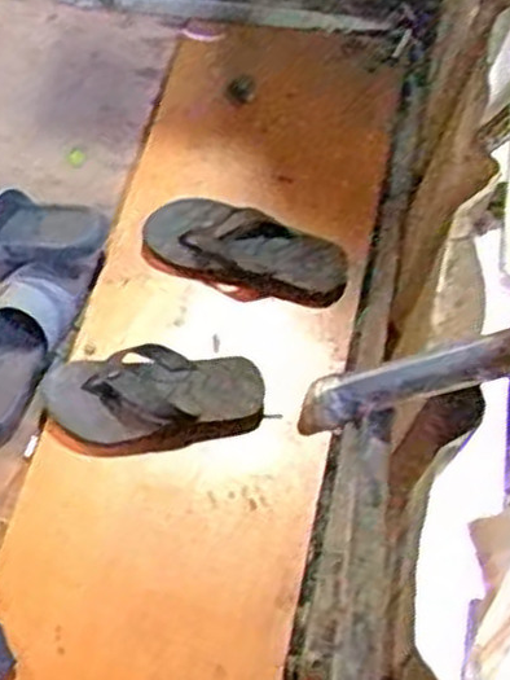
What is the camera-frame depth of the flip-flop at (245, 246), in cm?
140.2
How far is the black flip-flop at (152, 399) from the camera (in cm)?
130.1
